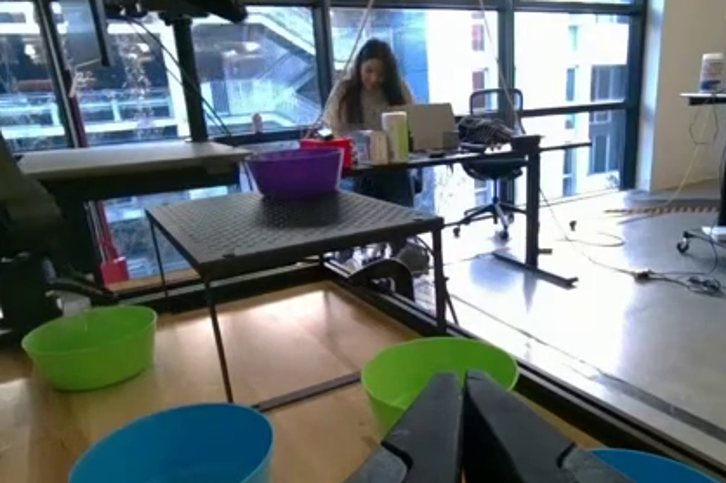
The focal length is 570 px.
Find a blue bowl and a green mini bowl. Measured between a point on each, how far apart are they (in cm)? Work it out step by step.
Blue bowl: at (179, 464), depth ≈ 39.5 cm
Green mini bowl: at (403, 367), depth ≈ 47.8 cm
Gap across the image ≈ 16.8 cm
Depth gap = 47.8 - 39.5 = 8.3 cm
Total distance = sqrt(gap across the image^2 + depth gap^2) = sqrt(16.8^2 + 8.3^2) = 18.7 cm
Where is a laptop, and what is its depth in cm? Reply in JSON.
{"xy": [429, 115], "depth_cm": 260.4}
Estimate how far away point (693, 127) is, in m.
5.167
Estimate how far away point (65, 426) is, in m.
0.474
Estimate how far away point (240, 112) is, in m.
3.446
